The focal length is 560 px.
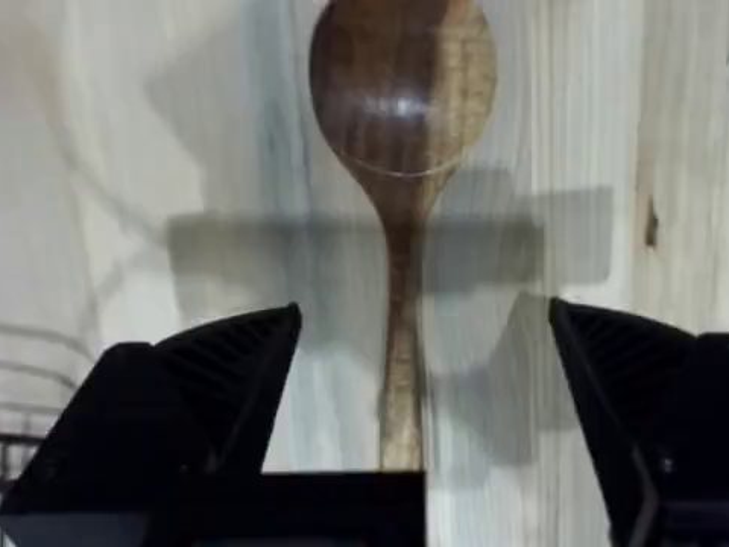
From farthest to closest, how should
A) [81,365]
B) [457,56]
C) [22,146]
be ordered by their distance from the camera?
[81,365], [22,146], [457,56]

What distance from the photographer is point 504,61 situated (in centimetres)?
21.5

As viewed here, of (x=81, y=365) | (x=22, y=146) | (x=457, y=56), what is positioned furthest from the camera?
(x=81, y=365)

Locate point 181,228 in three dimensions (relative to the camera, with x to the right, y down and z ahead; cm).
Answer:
(-7.4, -1.8, 23.3)

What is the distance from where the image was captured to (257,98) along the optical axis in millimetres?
220

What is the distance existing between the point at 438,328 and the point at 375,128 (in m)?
0.090

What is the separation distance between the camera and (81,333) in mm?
245

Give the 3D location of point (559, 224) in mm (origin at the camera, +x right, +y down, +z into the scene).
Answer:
(83, -21, 230)

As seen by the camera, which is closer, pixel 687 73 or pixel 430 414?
pixel 687 73

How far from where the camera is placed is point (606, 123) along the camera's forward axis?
219 millimetres

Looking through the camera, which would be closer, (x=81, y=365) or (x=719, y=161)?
(x=719, y=161)

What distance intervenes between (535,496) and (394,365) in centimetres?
9.9

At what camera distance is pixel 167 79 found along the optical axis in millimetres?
219

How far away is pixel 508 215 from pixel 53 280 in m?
0.189

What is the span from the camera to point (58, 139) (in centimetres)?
22.5

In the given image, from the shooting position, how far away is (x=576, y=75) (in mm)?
215

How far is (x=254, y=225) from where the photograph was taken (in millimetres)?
233

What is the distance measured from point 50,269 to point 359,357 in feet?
0.429

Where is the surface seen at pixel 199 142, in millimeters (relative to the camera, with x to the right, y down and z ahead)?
(-64, -52, 225)

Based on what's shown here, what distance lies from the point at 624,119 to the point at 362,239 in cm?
11.9

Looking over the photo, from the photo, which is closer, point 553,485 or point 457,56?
point 457,56

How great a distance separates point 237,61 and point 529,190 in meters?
0.126

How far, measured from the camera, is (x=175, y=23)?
21.4 centimetres
